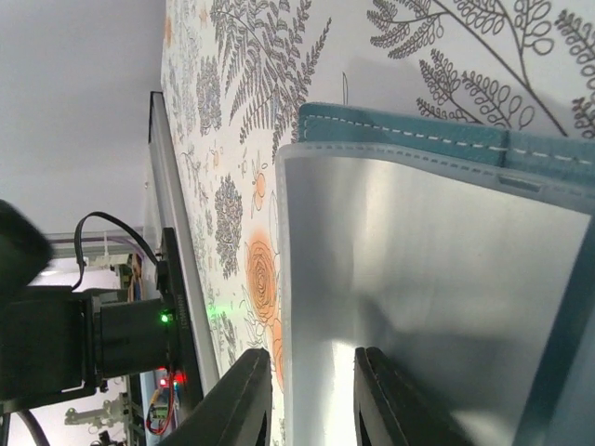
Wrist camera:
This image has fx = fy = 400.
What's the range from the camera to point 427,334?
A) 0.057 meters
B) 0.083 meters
B)
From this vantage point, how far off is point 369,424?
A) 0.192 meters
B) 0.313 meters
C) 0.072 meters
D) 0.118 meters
C)
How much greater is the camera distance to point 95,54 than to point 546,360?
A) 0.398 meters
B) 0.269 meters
A)
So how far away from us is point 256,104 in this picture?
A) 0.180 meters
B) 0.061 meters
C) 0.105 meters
A)
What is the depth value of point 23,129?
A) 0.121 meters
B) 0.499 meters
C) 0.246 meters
B)
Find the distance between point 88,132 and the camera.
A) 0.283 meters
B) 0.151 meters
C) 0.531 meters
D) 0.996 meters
C)
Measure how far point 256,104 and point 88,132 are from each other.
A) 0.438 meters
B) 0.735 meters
A)
